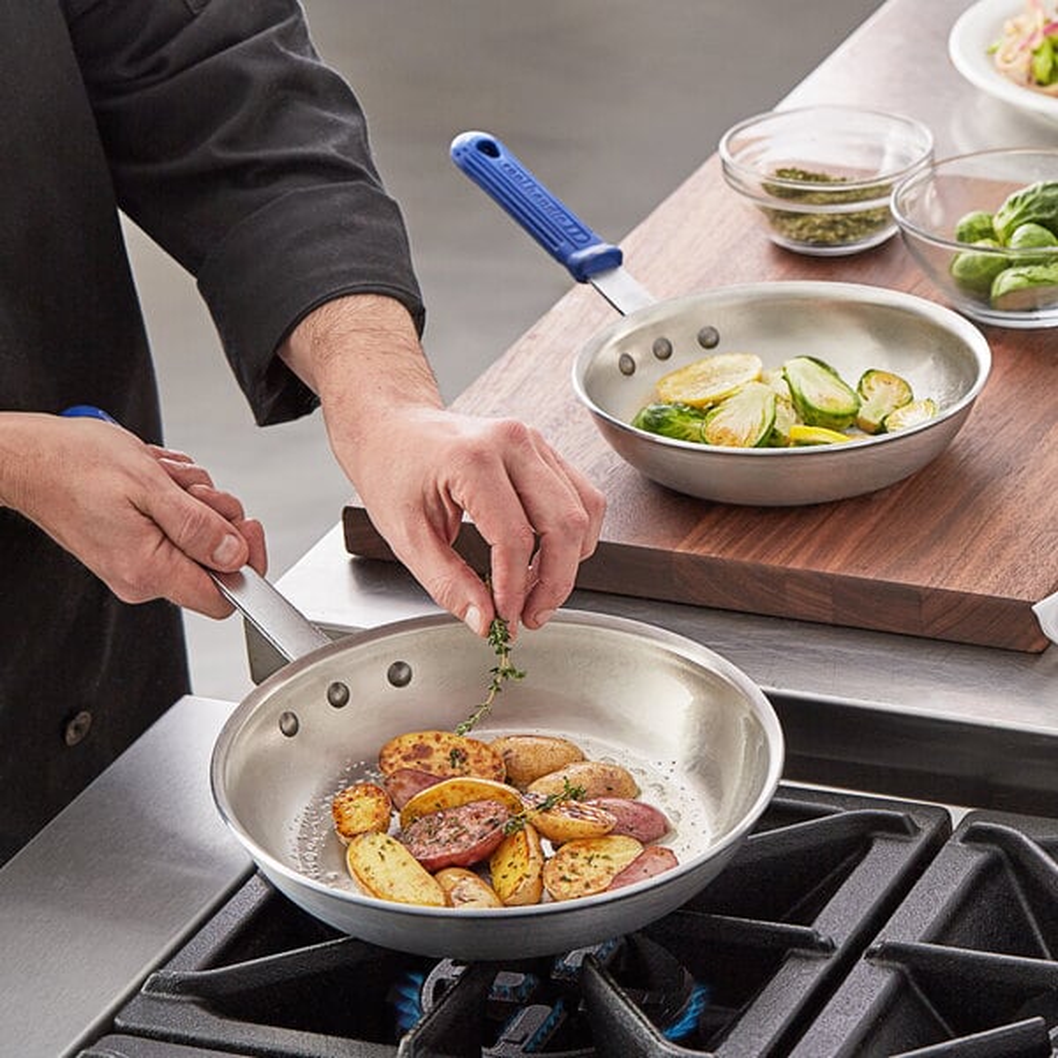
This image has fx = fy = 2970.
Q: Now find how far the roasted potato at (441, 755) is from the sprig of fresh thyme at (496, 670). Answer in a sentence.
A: The direct distance between the sprig of fresh thyme at (496, 670) and the roasted potato at (441, 755) works out to 0.06 metres.
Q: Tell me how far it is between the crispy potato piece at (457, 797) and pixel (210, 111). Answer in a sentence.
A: The distance of the crispy potato piece at (457, 797) from pixel (210, 111) is about 0.50 metres.
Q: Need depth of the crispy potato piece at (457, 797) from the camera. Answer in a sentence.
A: The range from the camera to the crispy potato piece at (457, 797) is 1.26 metres.
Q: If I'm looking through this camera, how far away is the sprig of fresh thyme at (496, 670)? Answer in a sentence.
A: The depth at the sprig of fresh thyme at (496, 670) is 1.35 metres.
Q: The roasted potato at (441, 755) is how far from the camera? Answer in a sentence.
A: In this image, the depth of the roasted potato at (441, 755) is roughly 1.30 metres.
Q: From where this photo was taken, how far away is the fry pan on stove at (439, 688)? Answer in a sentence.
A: The fry pan on stove at (439, 688) appears at a camera distance of 1.36 metres.
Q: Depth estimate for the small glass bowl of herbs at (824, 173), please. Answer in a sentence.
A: From where the picture was taken, the small glass bowl of herbs at (824, 173) is about 1.93 metres away.
